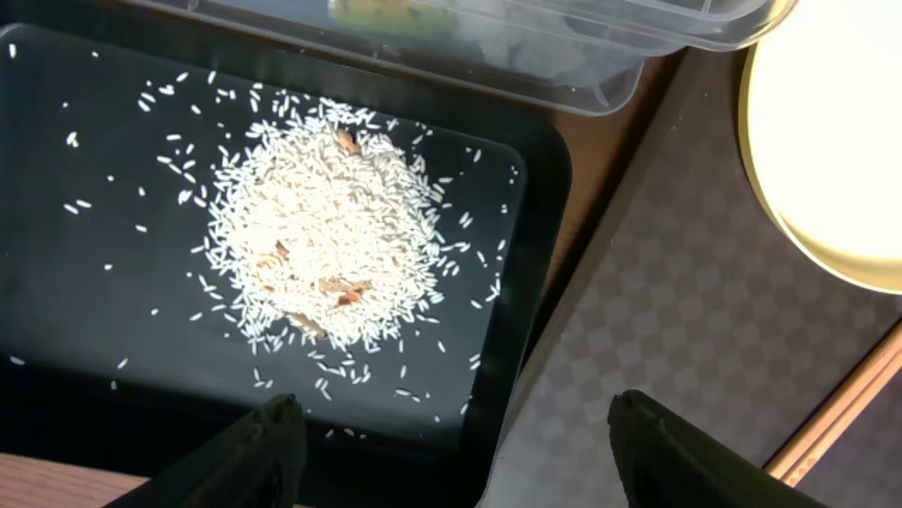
Q: From where the fingers are now, what move reaches the shallow black rectangular tray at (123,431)? Give all three directions. Roughly is fine. Reply in plain English.
A: You'd move 16 cm left, 10 cm down and 9 cm forward.
